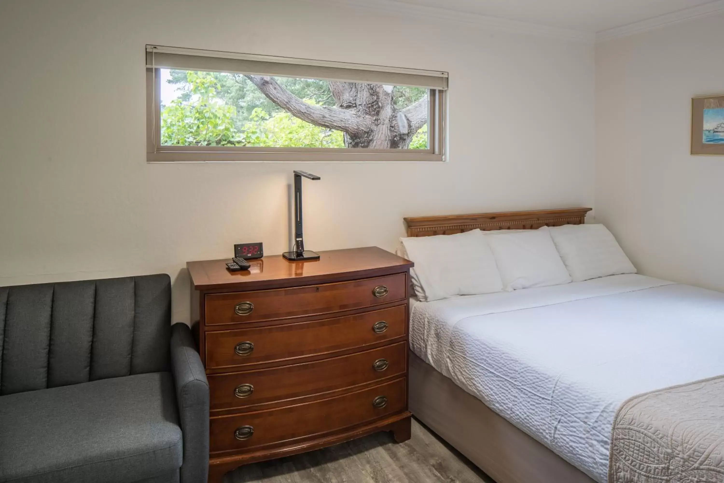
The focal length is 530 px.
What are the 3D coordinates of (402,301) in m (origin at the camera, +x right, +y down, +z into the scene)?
(0.20, 0.30, 2.59)

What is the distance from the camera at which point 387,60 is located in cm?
302

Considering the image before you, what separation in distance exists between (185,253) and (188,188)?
1.06 feet

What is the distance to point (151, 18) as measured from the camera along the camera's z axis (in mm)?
2479

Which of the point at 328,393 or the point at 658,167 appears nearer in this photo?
the point at 328,393

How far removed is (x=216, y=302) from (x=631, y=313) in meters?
1.94

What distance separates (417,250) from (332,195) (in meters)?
0.56

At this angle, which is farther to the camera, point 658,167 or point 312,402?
point 658,167

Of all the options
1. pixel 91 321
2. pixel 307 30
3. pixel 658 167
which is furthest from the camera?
pixel 658 167

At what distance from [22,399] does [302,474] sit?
3.88ft

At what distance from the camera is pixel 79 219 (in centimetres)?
242

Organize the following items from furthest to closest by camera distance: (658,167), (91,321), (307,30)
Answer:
(658,167)
(307,30)
(91,321)

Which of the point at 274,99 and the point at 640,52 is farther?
the point at 640,52

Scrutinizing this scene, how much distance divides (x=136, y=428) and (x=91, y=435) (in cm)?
14

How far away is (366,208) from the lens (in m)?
3.03

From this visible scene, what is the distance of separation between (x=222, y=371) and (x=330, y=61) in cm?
171

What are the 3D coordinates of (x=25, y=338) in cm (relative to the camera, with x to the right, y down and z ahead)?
(-138, 40, 216)

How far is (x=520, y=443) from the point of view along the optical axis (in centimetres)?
208

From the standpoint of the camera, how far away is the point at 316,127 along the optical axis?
2980mm

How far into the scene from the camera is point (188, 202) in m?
2.61

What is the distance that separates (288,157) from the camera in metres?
2.84

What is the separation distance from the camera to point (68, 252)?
95.1 inches

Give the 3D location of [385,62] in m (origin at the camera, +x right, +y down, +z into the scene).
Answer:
(0.13, -1.02, 3.01)
